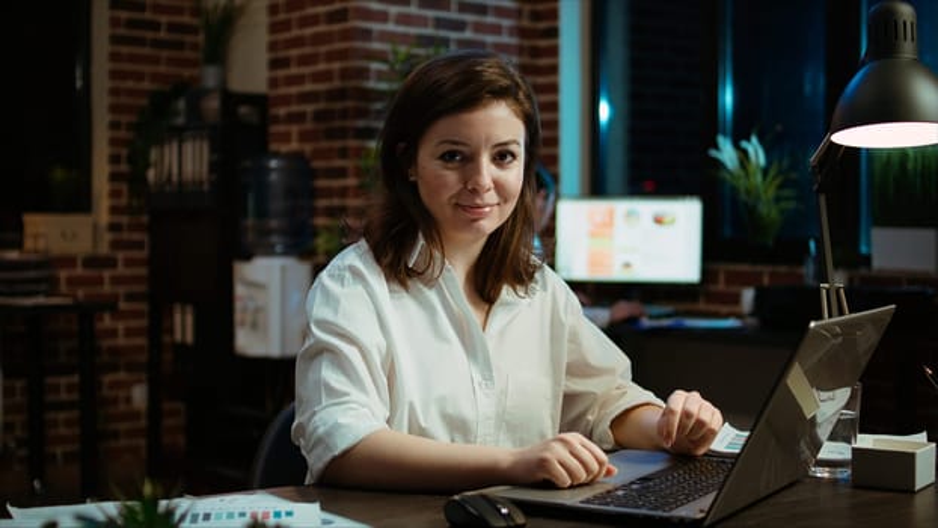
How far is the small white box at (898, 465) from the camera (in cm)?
164.0
